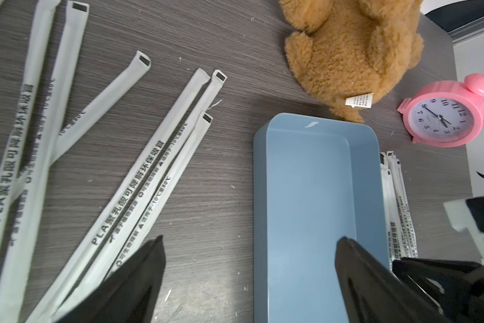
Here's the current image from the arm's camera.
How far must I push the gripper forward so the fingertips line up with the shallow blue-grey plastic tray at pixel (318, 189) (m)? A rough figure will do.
0.15 m
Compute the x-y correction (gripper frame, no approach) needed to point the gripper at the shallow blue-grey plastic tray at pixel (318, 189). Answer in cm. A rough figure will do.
10 cm right / 9 cm down
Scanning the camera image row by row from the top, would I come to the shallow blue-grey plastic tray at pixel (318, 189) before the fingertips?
yes
